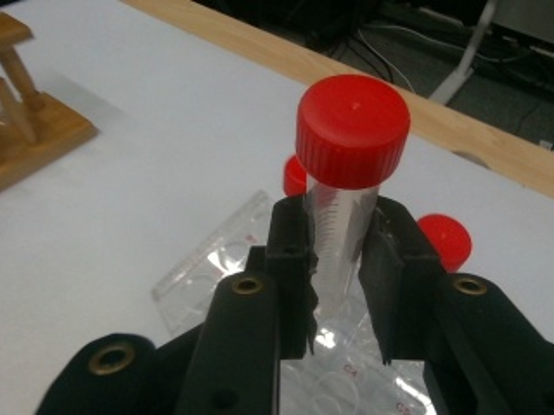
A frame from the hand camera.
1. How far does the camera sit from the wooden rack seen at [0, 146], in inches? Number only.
11.3
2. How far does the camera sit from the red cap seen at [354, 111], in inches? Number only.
2.2
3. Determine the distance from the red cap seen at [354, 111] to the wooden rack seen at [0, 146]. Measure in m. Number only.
0.333
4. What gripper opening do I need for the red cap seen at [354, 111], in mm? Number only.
16
